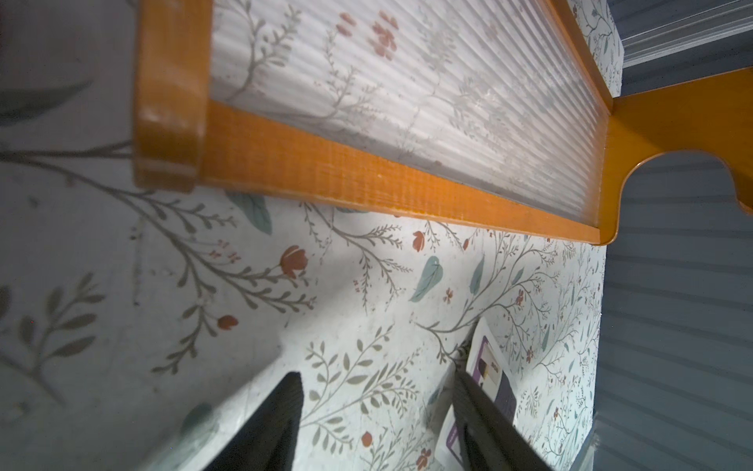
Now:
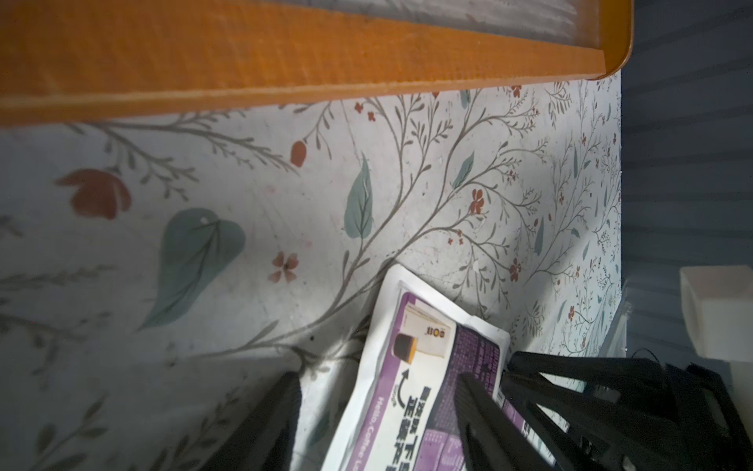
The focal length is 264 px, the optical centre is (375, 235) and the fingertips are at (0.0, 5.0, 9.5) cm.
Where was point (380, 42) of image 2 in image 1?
[518, 213]
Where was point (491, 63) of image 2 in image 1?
[550, 228]
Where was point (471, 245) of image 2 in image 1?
[512, 324]
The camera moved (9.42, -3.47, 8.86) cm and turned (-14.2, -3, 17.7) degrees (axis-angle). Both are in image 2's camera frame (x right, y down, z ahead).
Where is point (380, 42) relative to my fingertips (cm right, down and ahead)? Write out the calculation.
Match in image 1: (518, 213)
Lens distortion: small
Without the rotation = (518, 213) rotated by (14.2, 3, -17.7) degrees = (522, 93)
Disparity in x = 522 − 380 = 142 px
Pixels from centre = 522 − 375 = 147 px
Depth = (focal length × move right − pixels from centre × move ahead) / disparity = (264 × 9.42 − 147 × 8.86) / 142 = (2486.88 − 1302.42) / 142 = 1184.46 / 142 = 8.3 cm
Right of the camera ≈ 0.2 cm
Down from the camera ≈ -5.6 cm
Offset = (right, down, depth) − fingertips = (0.2, -5.6, 8.3) − (0.0, 5.0, 9.5) = (0.2, -10.6, -1.2) cm
Is that point where the fingertips would close? no
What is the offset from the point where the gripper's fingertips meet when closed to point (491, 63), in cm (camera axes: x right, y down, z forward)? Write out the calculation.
Match in image 1: (550, 228)
Lens distortion: small
Without the rotation = (550, 228) rotated by (14.2, 3, -17.7) degrees = (561, 98)
Disparity in x = 561 − 491 = 70 px
Pixels from centre = 561 − 375 = 186 px
Depth = (focal length × move right − pixels from centre × move ahead) / disparity = (264 × 9.42 − 186 × 8.86) / 70 = (2486.88 − 1647.96) / 70 = 838.92 / 70 = 12.0 cm
Right of the camera ≈ 5.3 cm
Down from the camera ≈ -7.3 cm
Offset = (right, down, depth) − fingertips = (5.3, -7.3, 12.0) − (0.0, 5.0, 9.5) = (5.3, -12.3, 2.5) cm
Is that point where the fingertips would close? no
